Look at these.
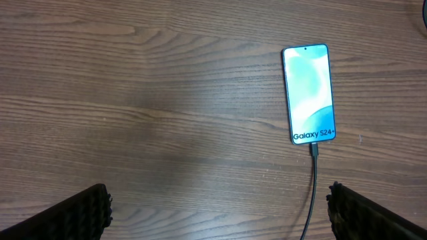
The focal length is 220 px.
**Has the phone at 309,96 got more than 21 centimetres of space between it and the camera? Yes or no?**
yes

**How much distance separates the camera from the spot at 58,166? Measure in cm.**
33.6 centimetres

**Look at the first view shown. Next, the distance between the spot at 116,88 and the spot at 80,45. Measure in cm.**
8.3 centimetres

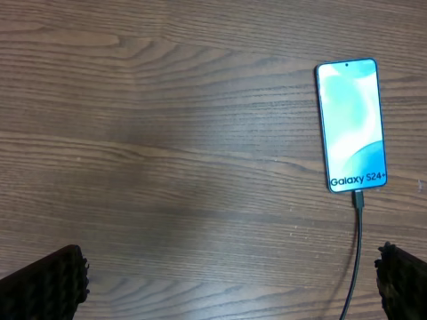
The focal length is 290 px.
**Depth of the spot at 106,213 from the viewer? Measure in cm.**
34.7 centimetres

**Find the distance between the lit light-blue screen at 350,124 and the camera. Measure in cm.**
34.2 centimetres

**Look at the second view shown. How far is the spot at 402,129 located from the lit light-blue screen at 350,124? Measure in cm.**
7.4 centimetres

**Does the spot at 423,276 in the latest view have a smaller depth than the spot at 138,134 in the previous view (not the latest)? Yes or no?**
yes

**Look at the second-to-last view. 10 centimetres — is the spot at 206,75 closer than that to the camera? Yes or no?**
no

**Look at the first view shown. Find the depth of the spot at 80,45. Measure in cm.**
32.6 centimetres

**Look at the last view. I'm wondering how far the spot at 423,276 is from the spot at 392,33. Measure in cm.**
37.2 centimetres

